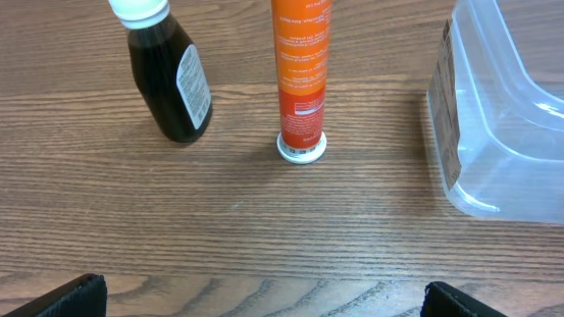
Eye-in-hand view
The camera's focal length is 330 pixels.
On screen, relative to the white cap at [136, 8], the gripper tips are lower.
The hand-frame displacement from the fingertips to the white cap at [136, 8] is 6cm left, 8cm up and 12cm forward.
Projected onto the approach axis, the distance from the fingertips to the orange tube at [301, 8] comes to 8cm.
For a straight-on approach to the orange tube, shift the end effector 2cm right and 7cm up.
